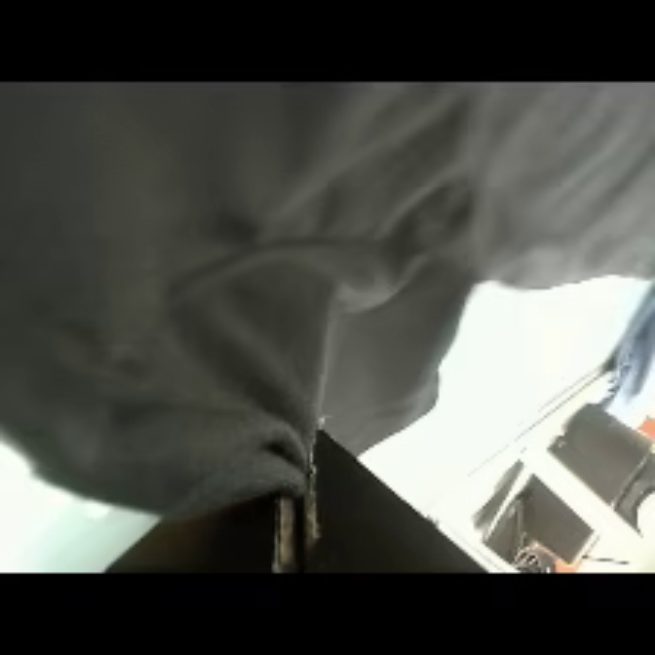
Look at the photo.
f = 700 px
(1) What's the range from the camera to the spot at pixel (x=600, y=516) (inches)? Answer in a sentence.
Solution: Seen from the camera, the spot at pixel (x=600, y=516) lies at a depth of 23.2 inches.
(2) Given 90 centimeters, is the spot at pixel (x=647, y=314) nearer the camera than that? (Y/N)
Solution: Y.
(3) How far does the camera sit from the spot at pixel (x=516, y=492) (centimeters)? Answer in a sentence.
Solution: Along the camera's viewing axis, the spot at pixel (x=516, y=492) is 63.4 centimeters out.
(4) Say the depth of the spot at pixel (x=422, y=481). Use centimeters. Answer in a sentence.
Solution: In camera coordinates, the spot at pixel (x=422, y=481) has a depth of 42.2 centimeters.
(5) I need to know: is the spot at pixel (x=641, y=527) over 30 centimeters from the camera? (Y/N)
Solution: Y.
